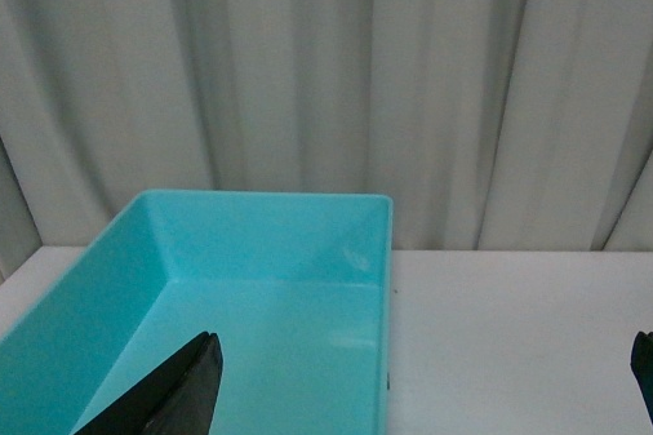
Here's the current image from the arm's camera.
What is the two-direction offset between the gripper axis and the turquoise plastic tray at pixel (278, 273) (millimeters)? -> left 106, then down 234
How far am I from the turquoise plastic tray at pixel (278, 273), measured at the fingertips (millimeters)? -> 439
